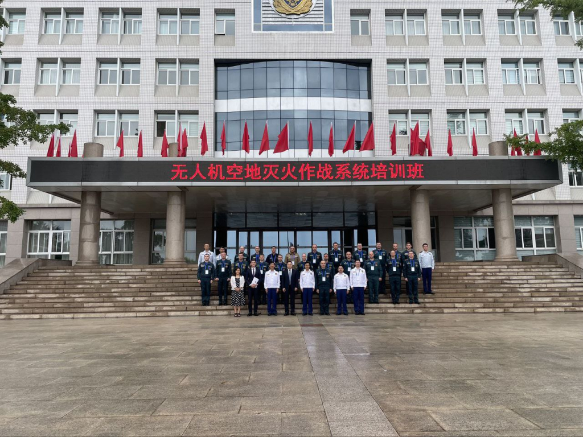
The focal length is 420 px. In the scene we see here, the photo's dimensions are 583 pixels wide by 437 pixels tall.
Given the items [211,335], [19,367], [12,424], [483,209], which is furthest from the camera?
[483,209]

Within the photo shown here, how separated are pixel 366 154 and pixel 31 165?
1640 cm

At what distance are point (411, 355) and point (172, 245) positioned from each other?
44.9 feet

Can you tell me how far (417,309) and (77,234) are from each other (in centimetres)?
1951

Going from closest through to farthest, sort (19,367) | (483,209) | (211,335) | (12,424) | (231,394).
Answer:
(12,424)
(231,394)
(19,367)
(211,335)
(483,209)

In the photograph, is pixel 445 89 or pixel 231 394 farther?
pixel 445 89

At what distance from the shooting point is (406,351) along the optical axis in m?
6.55

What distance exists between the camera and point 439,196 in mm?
20109

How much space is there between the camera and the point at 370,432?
3318mm

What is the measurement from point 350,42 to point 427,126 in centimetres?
681

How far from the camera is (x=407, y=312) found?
12602mm

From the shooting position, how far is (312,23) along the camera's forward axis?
25.2 m

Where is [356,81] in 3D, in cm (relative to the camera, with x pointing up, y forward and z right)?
(826, 2508, 391)

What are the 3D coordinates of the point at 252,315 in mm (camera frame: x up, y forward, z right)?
(-2836, 12203, -1139)

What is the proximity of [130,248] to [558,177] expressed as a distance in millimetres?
21972

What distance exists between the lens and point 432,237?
24.8 m

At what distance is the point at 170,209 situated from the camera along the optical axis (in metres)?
18.3

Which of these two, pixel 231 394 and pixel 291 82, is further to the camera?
pixel 291 82

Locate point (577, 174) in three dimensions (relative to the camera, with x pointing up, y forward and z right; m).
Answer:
(2.55, 24.41, 16.68)

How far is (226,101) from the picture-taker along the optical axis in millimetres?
24641

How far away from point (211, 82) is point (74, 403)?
22874 mm

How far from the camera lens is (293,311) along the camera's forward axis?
12133 millimetres

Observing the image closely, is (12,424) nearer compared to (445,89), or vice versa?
(12,424)
